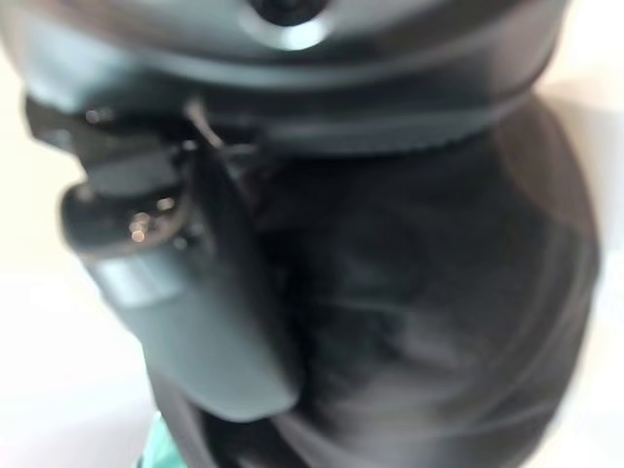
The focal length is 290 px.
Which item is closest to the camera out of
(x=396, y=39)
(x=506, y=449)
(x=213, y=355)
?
(x=396, y=39)

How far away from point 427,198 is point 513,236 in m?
0.03

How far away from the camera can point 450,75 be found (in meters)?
0.06

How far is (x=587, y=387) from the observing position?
167mm

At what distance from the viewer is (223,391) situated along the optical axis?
8.1 cm

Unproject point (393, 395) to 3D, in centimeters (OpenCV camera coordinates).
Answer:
(2.9, 5.3, 10.3)

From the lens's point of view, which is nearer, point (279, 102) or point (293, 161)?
point (279, 102)

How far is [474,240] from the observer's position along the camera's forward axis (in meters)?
0.10

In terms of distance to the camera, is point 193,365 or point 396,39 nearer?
point 396,39

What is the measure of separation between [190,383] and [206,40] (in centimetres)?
7.8

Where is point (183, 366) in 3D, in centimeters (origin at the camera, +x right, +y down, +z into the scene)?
(-3.2, 3.1, 7.5)

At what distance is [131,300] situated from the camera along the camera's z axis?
6.3 cm

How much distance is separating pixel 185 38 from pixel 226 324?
0.06 m

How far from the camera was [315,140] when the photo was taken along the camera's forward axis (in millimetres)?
73

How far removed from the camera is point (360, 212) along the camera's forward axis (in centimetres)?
8.9

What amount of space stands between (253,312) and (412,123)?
0.221 feet

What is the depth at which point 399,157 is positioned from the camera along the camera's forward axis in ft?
0.31

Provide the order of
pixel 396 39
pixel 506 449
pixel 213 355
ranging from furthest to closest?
pixel 506 449 → pixel 213 355 → pixel 396 39

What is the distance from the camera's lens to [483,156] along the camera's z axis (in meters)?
0.10

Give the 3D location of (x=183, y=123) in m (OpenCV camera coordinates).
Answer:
(-0.027, -0.025, 0.062)

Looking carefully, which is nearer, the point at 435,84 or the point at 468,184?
the point at 435,84

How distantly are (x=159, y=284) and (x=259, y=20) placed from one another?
5.7 centimetres

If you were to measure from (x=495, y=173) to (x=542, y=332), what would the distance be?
0.188ft
